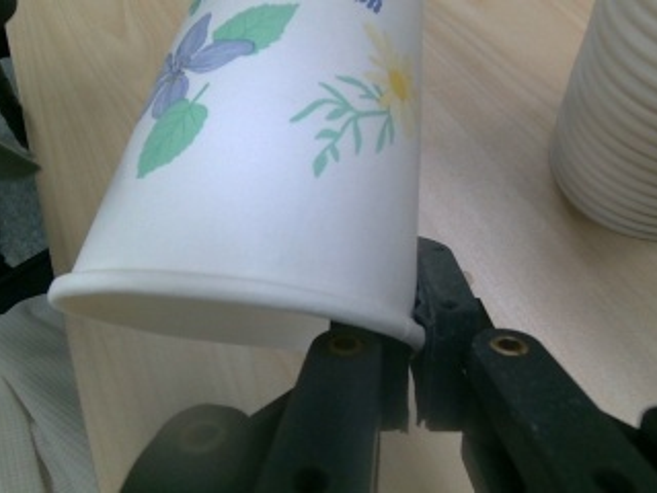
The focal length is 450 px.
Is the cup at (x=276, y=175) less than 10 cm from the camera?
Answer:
Yes
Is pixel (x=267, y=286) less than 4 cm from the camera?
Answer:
No
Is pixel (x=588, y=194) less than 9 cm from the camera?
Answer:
No
